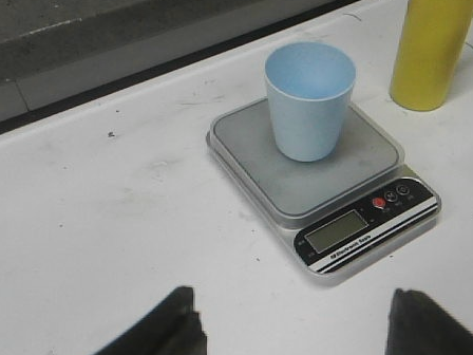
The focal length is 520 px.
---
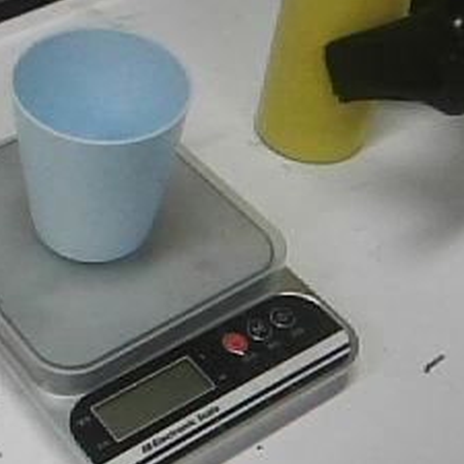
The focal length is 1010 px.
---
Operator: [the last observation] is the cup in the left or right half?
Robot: left
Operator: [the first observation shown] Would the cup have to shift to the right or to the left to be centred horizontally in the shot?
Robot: left
